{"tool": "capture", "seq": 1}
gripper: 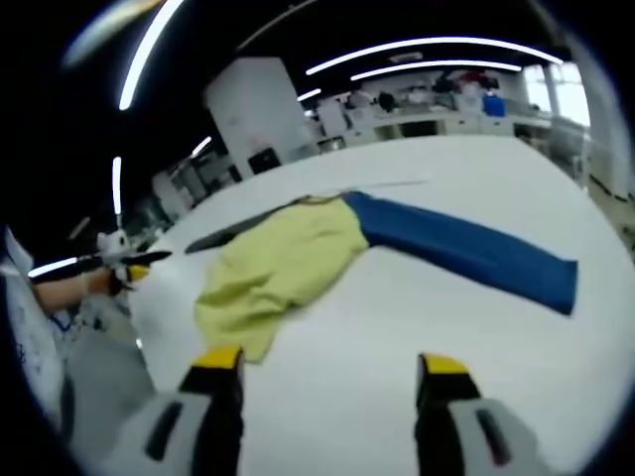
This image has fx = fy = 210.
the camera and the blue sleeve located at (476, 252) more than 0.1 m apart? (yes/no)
Yes.
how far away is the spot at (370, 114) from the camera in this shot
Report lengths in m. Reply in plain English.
1.95 m or so.
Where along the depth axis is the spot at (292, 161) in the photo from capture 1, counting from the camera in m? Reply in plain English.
It's 2.82 m away.
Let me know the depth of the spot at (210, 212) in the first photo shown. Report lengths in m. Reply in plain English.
Estimated at 0.98 m.
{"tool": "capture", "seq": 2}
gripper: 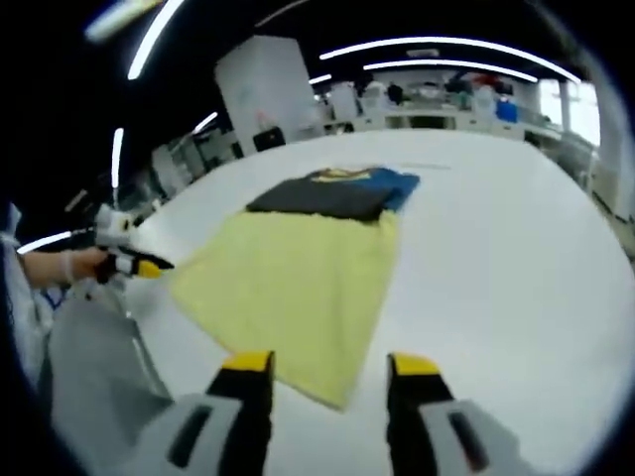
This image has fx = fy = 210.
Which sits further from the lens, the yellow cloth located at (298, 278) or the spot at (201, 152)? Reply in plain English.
The spot at (201, 152) is further.
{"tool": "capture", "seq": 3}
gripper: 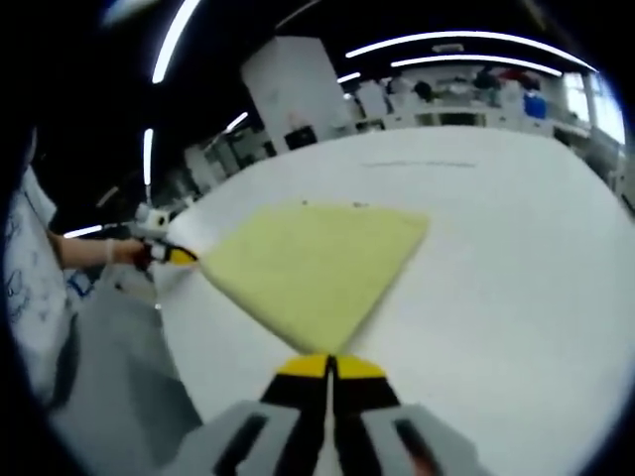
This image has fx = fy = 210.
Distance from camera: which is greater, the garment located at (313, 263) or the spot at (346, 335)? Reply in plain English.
the garment located at (313, 263)
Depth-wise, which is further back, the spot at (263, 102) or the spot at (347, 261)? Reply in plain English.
The spot at (263, 102) is further away.
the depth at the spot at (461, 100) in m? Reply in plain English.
Depth: 2.21 m.
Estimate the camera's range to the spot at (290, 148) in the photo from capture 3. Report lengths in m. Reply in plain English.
Roughly 2.62 m.
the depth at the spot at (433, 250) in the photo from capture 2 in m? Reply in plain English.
The camera is 0.21 m from the spot at (433, 250) in the photo from capture 2.
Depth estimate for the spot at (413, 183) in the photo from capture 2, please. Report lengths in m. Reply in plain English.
Its depth is about 0.33 m.
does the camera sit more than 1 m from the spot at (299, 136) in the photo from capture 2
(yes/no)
Yes.
